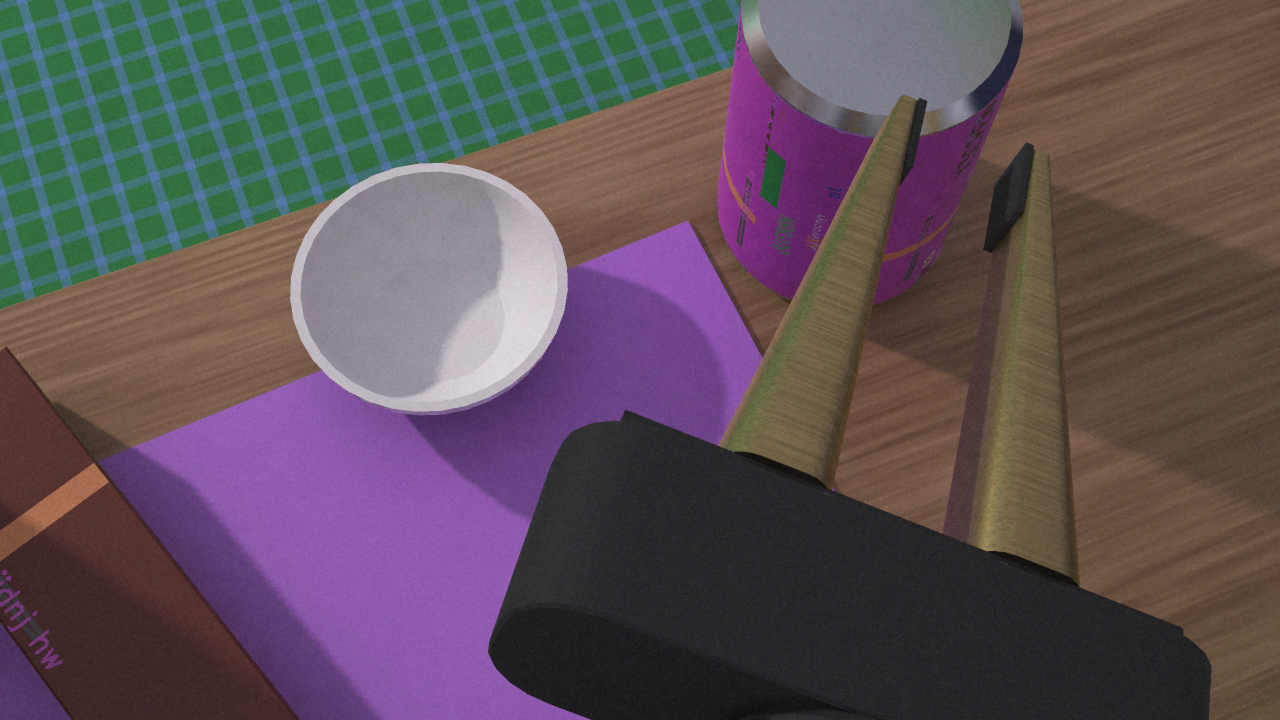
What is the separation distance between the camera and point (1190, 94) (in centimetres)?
55.3

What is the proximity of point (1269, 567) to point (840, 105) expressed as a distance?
0.196 metres

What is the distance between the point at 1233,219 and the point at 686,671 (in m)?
0.337

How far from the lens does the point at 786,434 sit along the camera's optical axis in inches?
11.67

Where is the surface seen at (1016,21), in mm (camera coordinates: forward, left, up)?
(433, -98, 88)

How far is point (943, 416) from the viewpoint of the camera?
50.5 cm

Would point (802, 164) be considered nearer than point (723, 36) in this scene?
Yes

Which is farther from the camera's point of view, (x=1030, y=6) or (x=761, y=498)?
(x=1030, y=6)

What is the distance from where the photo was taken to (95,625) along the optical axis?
0.438m

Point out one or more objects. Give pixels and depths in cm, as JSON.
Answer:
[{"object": "can", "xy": [833, 113], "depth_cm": 42.1}]

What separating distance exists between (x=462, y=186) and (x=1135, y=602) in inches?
9.21

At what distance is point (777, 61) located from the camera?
16.73 inches

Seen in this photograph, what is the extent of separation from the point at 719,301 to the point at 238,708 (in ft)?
0.621

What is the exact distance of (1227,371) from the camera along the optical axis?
0.513 m

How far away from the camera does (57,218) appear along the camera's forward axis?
1.449 m

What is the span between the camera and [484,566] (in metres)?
0.482

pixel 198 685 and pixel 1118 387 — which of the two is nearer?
pixel 198 685

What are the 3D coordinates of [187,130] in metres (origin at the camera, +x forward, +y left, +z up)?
(1.486, 0.404, 0.205)
